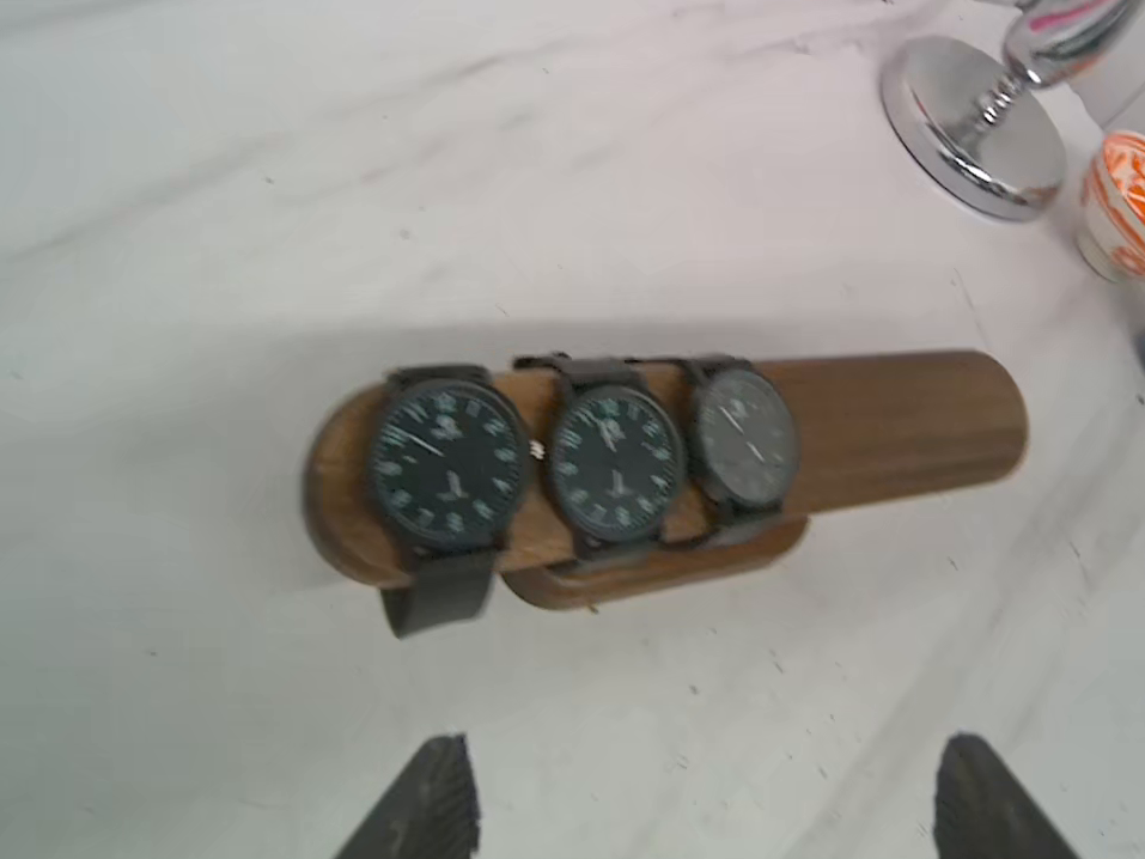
Q: The watch at [445, 474] width?
1) 5.3 centimeters
2) 3.4 centimeters
3) 2.2 centimeters
A: 2)
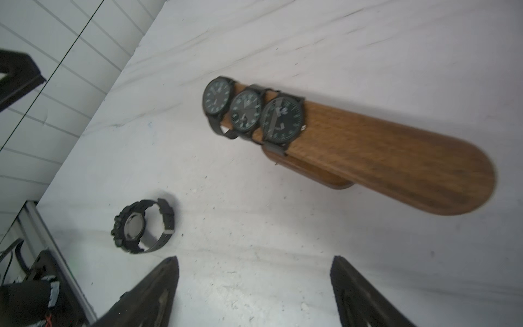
Q: The black watch at [282, 120] width?
1) 3.5 centimeters
2) 7.0 centimeters
3) 14.0 centimeters
A: 1)
